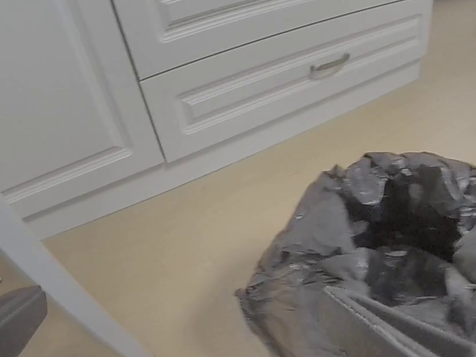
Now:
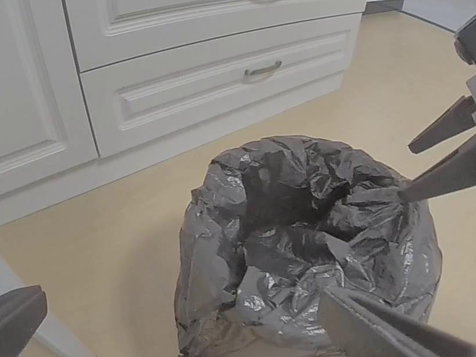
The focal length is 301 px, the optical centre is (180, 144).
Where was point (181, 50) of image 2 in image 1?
[240, 51]
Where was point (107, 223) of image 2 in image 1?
[175, 227]
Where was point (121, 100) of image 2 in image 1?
[183, 104]
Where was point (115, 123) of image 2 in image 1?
[179, 128]
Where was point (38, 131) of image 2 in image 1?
[105, 139]
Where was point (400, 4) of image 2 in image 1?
out of view
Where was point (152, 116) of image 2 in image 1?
[216, 119]
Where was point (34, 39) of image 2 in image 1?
[93, 52]
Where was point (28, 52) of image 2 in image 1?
[89, 65]
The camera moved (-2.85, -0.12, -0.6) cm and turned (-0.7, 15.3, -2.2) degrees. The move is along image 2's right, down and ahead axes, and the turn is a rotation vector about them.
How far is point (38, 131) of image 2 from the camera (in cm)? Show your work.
In image 1: (105, 139)
Lens distortion: too large to triangulate
Depth by eye: about 47.6 cm
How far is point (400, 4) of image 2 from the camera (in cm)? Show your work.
In image 1: out of view, so can't triangulate
Depth by eye: about 187.8 cm
